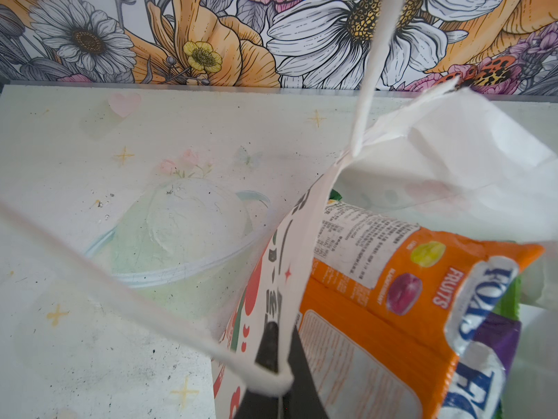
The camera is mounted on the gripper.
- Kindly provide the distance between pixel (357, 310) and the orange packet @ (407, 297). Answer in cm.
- 2.2cm
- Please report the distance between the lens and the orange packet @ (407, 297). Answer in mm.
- 97mm
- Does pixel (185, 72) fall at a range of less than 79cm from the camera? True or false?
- True
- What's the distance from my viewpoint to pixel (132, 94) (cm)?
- 40.3cm
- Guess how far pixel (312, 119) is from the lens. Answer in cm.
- 42.6cm
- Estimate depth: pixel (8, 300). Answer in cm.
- 30.4cm
